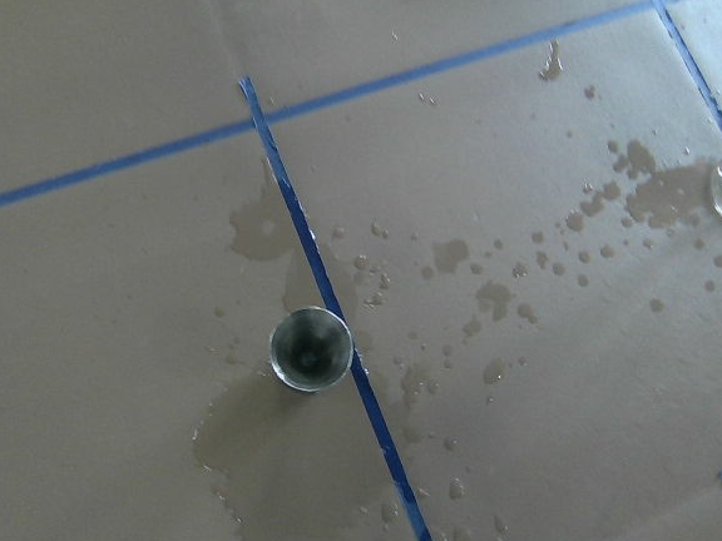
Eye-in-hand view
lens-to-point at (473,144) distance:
504mm.
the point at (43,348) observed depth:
420mm.
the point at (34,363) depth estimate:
417mm.
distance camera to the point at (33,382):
414mm.
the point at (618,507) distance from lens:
446mm.
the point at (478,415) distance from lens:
449mm.
